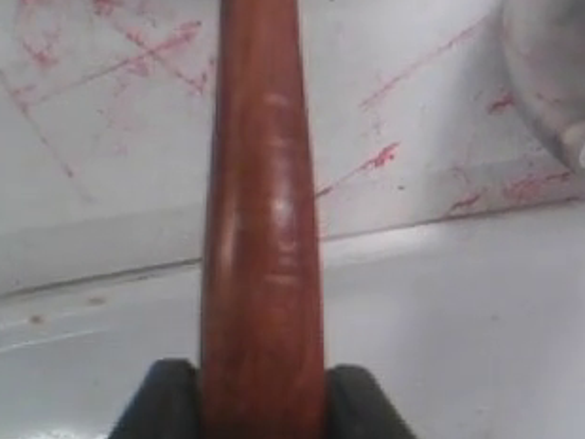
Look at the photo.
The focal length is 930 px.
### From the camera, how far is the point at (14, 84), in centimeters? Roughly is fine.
19 centimeters

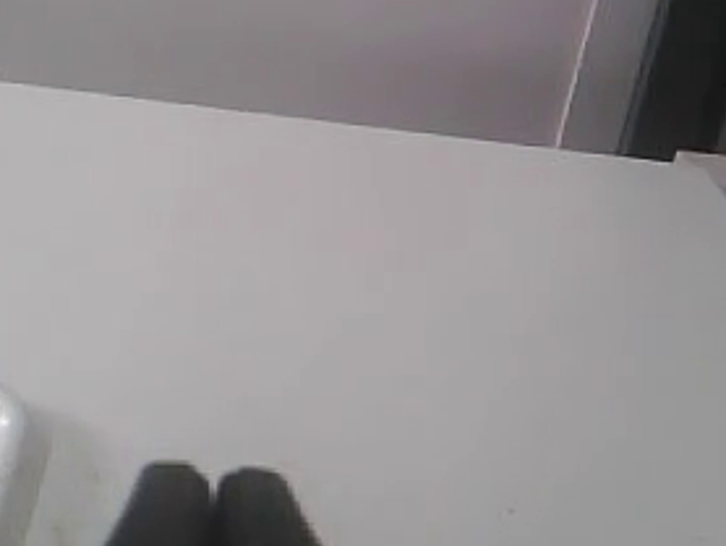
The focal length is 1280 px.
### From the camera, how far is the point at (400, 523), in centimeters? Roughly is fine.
45 centimeters

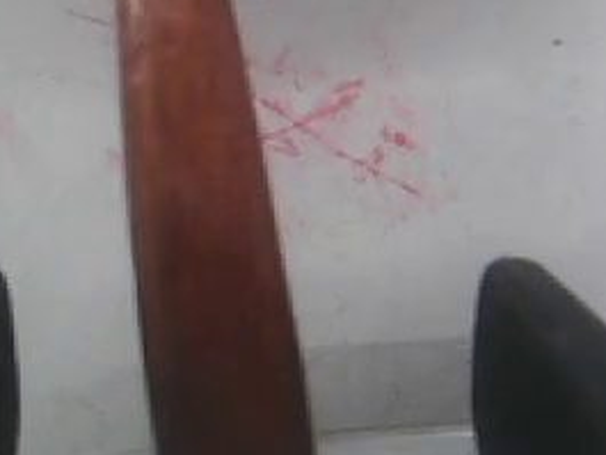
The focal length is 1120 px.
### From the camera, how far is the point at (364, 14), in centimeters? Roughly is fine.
18 centimeters

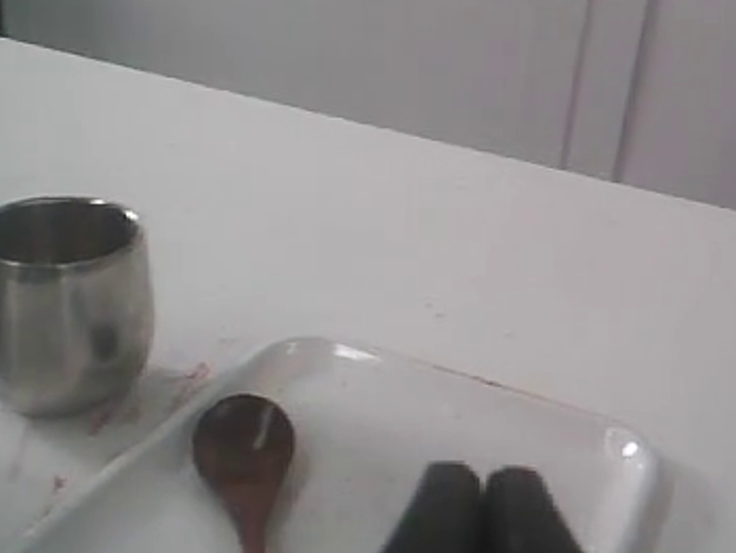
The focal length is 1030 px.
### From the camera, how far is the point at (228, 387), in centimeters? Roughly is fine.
50 centimeters

